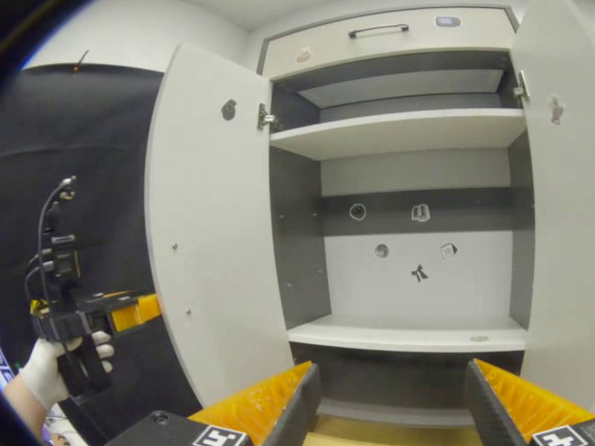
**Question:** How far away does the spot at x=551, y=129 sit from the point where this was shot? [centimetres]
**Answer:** 24.4

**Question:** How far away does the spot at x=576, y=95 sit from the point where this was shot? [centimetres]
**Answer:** 16.2

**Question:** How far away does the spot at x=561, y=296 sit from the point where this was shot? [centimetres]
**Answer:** 23.3

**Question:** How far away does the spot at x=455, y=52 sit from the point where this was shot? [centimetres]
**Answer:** 38.9

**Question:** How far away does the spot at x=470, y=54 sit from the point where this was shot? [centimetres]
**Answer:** 38.2

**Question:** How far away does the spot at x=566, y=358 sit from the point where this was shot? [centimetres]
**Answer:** 19.2

